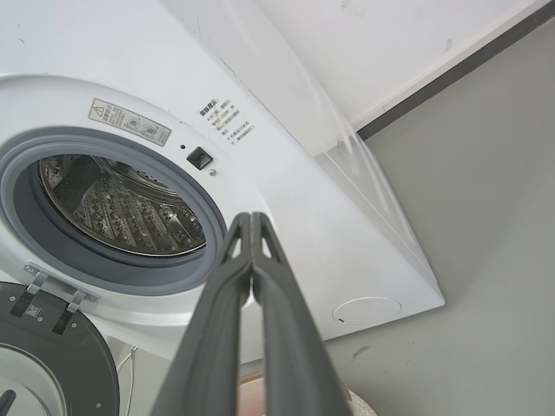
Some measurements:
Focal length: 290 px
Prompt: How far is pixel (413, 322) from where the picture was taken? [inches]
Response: 21.5in.

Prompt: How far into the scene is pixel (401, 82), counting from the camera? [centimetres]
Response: 83.7cm.

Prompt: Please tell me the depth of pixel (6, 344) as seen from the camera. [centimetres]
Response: 40.8cm.

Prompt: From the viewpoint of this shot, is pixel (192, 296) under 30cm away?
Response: No.

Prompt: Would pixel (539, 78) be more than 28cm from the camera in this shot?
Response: Yes.

